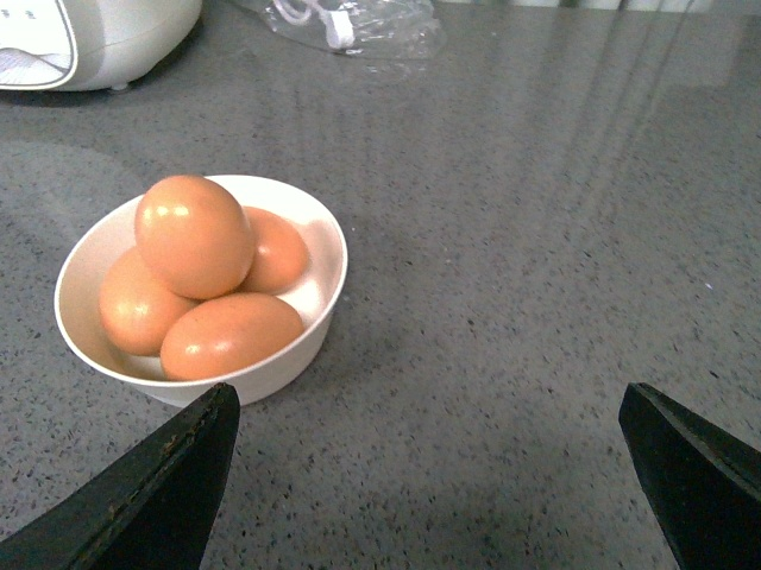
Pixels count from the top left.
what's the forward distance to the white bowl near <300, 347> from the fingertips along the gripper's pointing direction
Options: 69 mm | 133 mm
69 mm

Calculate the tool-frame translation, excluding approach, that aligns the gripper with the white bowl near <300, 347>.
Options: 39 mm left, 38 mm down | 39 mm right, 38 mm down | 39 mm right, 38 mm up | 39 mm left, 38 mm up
39 mm left, 38 mm down

